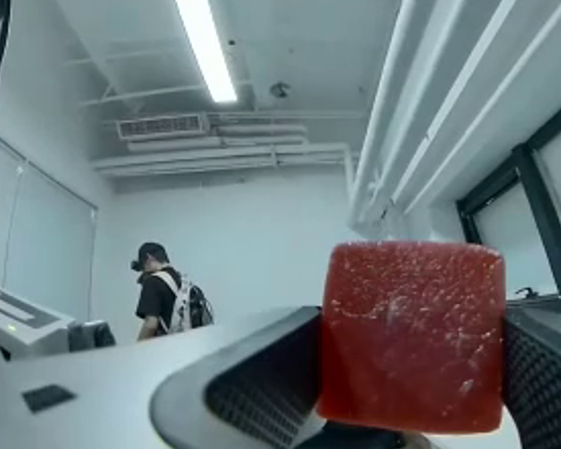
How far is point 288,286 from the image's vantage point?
10.448 ft

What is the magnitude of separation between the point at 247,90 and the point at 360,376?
10.570ft

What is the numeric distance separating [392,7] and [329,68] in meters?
0.85

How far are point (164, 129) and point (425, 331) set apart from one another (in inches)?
128.70

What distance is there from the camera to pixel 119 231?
3.63 meters

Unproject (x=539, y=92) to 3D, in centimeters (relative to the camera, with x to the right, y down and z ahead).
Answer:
(98.8, -50.5, 83.9)

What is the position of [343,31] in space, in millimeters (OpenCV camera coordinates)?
(425, -1576, 2213)

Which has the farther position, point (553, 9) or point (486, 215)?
point (486, 215)

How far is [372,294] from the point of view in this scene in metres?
0.10

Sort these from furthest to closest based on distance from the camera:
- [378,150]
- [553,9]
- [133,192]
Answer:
[133,192]
[378,150]
[553,9]

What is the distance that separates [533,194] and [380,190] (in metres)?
1.24

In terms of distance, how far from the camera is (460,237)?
81.89 inches

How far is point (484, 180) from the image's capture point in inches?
66.72

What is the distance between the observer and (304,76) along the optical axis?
2.77 meters

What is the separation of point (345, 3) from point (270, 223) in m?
2.23

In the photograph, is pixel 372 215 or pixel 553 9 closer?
pixel 553 9

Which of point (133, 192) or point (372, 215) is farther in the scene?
point (133, 192)

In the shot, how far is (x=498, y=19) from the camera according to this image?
0.77m

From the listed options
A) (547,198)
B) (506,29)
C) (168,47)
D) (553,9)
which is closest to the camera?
(553,9)

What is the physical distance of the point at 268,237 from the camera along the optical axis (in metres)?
3.34

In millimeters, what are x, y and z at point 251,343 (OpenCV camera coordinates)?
(-8, 30, 82)

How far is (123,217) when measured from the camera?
366.7cm

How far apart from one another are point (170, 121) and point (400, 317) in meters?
3.23
